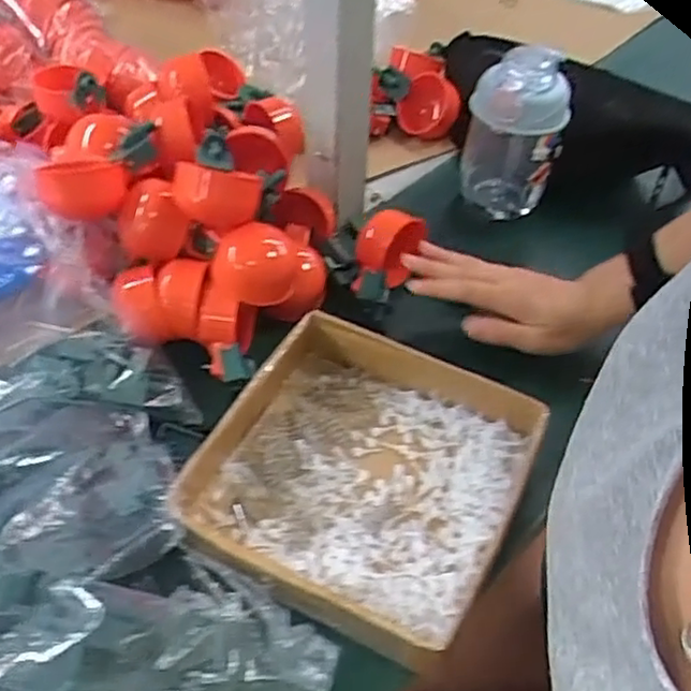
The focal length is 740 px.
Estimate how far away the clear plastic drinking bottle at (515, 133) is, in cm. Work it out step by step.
Endpoints: (529, 45), (503, 220)
True span ≈ 16.2 cm
Span in the image = √((529 - 503)² + (220 - 45)²) = 177 px
Depth = focal length · true span / span in the image = 740 · 16.2 / 177 = 67.7 cm
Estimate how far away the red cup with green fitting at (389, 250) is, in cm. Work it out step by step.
Endpoints: (403, 211), (364, 299)
True span ≈ 7.9 cm
Span in the image = √((403 - 364)² + (299 - 211)²) = 96 px
Depth = focal length · true span / span in the image = 740 · 7.9 / 96 = 60.9 cm
